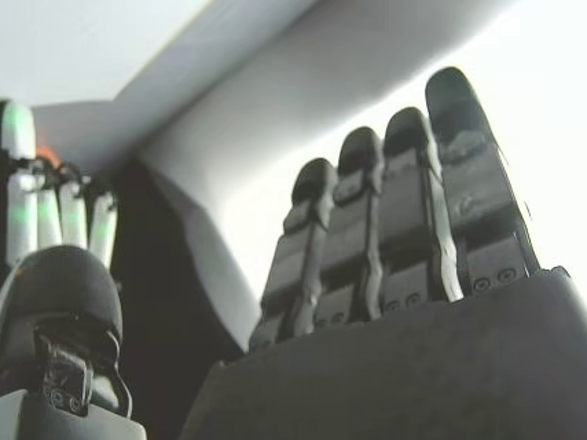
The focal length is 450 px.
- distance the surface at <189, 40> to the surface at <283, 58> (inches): 5.2
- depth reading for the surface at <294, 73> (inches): 16.8
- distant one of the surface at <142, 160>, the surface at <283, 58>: surface at <142, 160>
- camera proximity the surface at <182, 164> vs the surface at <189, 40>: surface at <189, 40>
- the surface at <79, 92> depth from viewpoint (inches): 11.4
